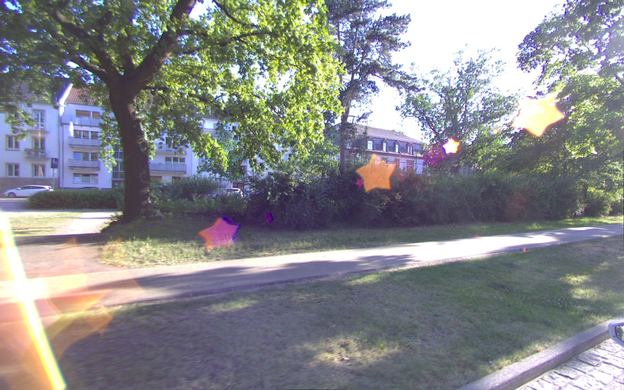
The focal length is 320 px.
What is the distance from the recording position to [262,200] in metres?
9.28

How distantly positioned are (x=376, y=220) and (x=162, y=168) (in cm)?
4146

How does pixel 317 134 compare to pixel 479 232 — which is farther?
pixel 479 232

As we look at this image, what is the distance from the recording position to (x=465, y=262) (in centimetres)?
637

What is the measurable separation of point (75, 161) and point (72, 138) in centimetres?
275

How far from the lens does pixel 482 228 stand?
1172cm

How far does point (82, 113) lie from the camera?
43.2 metres

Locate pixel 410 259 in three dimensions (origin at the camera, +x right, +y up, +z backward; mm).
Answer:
(1913, -1180, -6334)

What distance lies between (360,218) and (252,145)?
4.55 meters

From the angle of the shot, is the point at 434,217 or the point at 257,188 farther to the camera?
the point at 434,217

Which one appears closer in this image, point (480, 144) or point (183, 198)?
point (183, 198)

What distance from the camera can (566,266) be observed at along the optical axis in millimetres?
6581

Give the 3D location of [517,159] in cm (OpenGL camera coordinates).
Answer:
(1354, 241, -2137)

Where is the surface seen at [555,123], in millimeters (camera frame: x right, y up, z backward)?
(16714, 4919, -22147)

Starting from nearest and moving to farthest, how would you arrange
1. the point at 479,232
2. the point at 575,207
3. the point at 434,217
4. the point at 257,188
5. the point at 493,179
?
the point at 257,188
the point at 479,232
the point at 434,217
the point at 493,179
the point at 575,207

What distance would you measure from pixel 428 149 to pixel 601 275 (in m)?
49.3

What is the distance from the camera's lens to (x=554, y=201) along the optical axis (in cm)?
1739

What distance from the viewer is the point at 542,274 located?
5.82 metres

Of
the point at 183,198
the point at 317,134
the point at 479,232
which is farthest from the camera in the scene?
the point at 183,198

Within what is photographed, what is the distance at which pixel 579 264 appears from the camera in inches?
266

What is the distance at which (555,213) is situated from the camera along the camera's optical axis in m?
17.7

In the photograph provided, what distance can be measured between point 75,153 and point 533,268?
5386 cm

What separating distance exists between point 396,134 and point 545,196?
2326 inches
